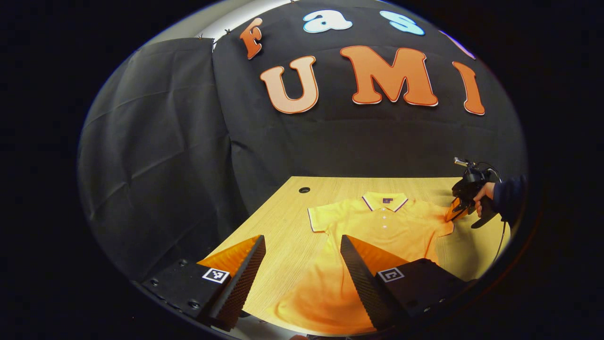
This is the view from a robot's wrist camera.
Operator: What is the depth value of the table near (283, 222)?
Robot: 51.5 cm.
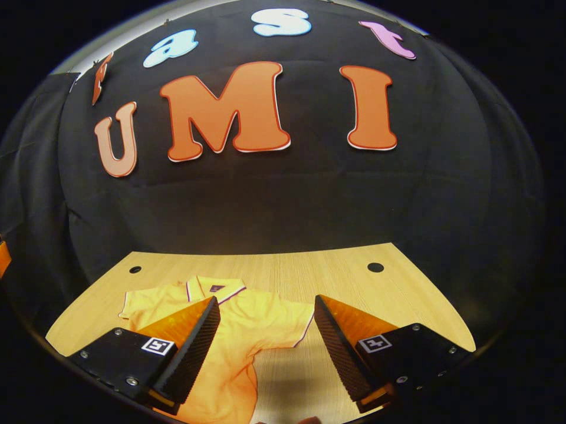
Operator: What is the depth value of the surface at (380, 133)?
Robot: 44.9 cm.
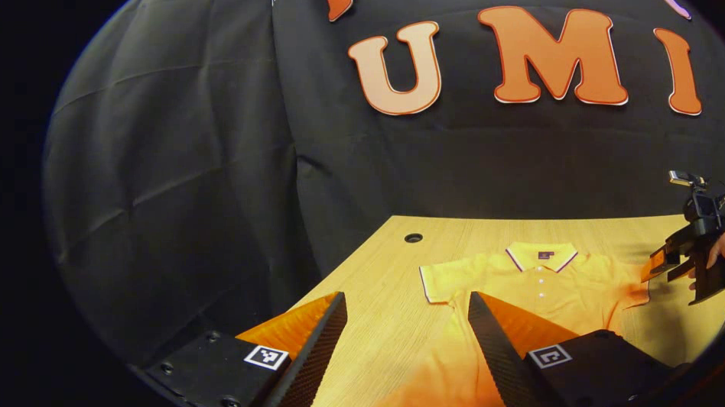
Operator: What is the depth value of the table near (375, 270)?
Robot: 59.1 cm.
